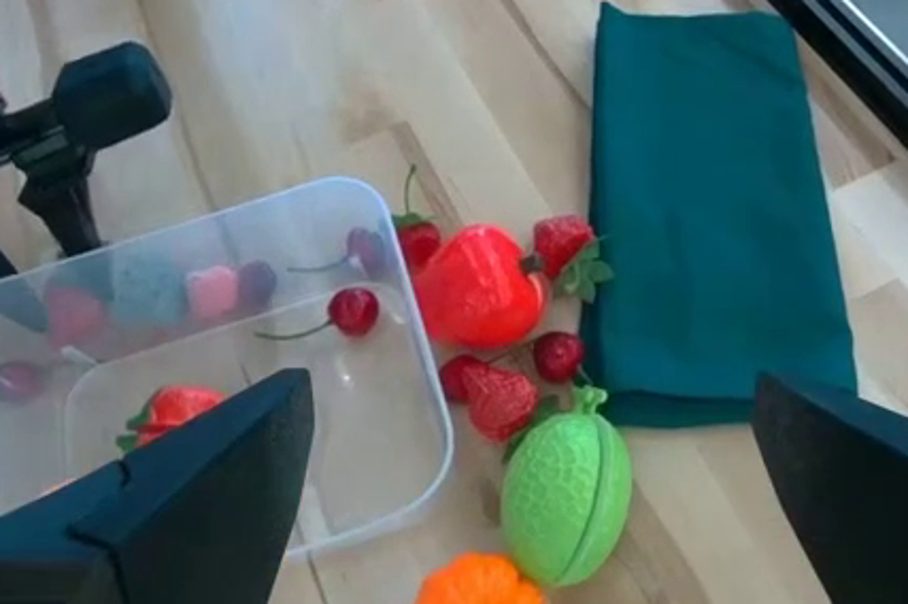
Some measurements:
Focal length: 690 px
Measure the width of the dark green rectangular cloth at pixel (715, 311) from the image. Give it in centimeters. 11.9cm.
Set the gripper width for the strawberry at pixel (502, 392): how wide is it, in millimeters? 29mm.
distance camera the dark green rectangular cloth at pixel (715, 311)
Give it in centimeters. 32.7cm.
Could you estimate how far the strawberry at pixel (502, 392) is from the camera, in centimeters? 29.8cm.
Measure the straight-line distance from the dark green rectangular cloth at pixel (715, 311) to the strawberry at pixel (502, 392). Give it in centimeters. 11.1cm.
